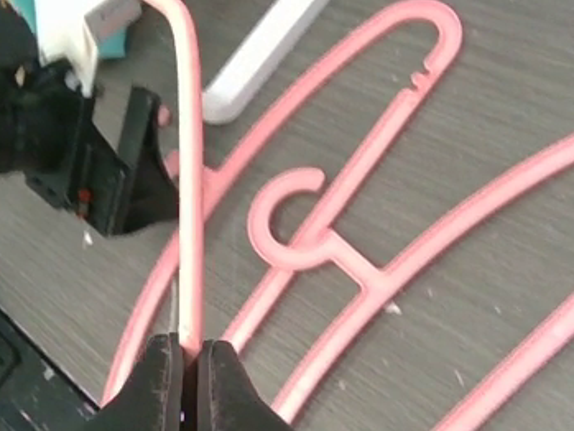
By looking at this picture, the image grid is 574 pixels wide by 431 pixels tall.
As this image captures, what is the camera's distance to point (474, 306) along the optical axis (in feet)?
1.564

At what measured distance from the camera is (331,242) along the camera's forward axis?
0.515m

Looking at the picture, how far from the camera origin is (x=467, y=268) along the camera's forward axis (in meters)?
0.488

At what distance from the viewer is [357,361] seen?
49.0cm

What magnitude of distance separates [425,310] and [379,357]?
4.4 centimetres

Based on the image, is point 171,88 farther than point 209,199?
Yes

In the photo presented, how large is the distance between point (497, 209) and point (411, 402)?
0.141 m

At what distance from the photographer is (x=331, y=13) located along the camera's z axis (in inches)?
24.25

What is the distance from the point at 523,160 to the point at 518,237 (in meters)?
0.056

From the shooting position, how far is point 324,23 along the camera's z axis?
0.615 meters

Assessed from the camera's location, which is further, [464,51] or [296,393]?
[464,51]

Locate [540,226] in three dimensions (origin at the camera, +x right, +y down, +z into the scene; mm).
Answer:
(162, 8, 483)

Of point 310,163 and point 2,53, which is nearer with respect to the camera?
point 2,53

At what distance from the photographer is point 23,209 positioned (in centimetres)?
66.3

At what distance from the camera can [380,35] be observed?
58.8cm

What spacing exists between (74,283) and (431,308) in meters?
0.305

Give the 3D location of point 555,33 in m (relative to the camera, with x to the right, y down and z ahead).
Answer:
(0.186, -0.127, 0.533)

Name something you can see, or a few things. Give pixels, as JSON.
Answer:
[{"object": "thin pink hanger", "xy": [186, 158]}]
